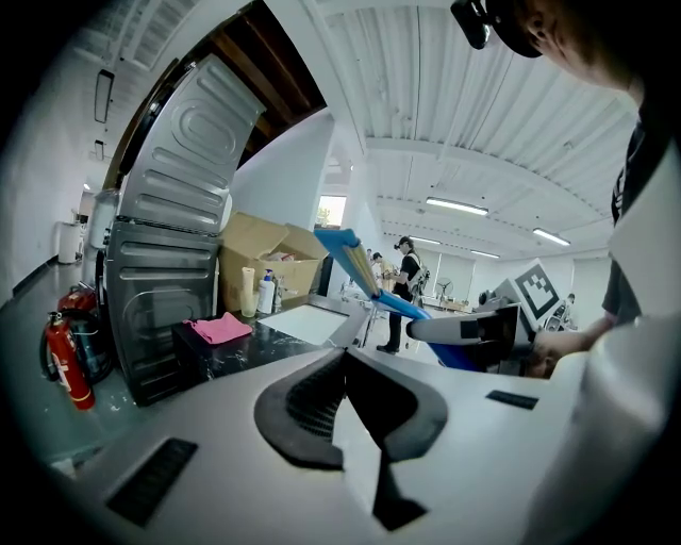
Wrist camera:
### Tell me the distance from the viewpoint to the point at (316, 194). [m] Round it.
1.41 metres

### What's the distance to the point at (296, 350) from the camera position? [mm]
440 millimetres

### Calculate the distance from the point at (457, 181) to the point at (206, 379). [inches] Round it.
136 inches

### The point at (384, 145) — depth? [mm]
1734 millimetres

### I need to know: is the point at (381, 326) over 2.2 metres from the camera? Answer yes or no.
yes

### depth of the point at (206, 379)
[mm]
280 millimetres

